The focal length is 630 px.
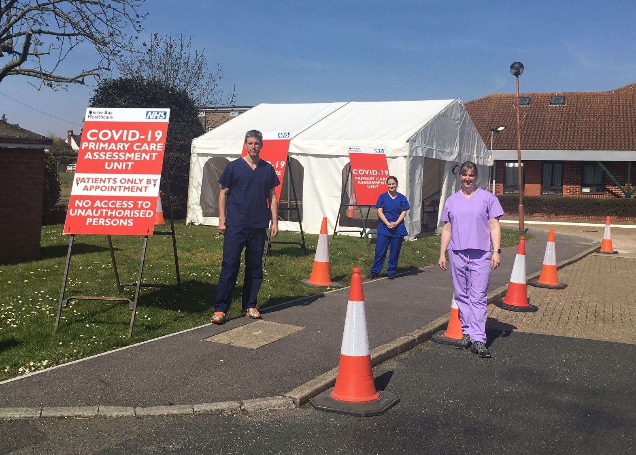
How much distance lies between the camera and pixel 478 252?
6.22m

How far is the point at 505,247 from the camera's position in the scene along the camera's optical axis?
16595 mm

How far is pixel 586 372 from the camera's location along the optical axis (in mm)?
5727

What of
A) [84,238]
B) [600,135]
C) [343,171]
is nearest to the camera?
[84,238]

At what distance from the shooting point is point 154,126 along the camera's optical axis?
6910mm

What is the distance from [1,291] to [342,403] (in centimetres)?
524

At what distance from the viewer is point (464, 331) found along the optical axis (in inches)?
251

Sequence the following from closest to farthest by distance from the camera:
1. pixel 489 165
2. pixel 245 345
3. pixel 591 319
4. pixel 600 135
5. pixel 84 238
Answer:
pixel 245 345
pixel 591 319
pixel 84 238
pixel 489 165
pixel 600 135

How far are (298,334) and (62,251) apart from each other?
6.57 metres

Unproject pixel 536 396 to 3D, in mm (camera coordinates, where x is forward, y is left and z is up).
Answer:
(5020, -1726, -1339)

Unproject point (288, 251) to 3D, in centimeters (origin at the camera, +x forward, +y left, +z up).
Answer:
(1316, 61, -50)

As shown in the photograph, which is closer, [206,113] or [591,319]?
[591,319]

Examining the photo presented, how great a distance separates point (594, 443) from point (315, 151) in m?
14.1

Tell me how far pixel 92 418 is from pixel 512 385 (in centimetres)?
330

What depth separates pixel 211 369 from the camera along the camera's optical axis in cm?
532

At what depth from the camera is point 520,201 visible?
72.0 ft

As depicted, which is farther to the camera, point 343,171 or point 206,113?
point 206,113

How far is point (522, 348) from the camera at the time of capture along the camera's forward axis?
6.56 m

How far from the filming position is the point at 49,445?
3.91 m

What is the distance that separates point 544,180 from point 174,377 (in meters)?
30.8

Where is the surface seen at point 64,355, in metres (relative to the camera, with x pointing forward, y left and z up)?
(5.53, 2.20, -1.11)

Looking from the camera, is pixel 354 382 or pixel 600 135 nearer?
pixel 354 382

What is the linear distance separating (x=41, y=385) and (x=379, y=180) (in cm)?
1187
